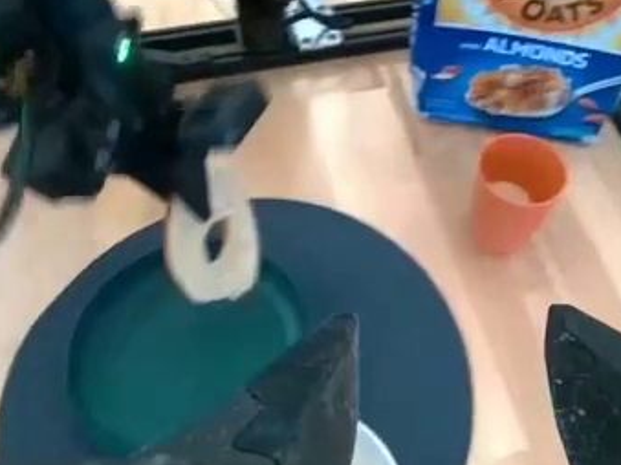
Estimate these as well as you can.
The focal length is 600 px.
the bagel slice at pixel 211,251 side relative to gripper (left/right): Left.
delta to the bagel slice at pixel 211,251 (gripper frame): Left 5.7 inches, then down 4.3 inches, then forward 12.7 inches.
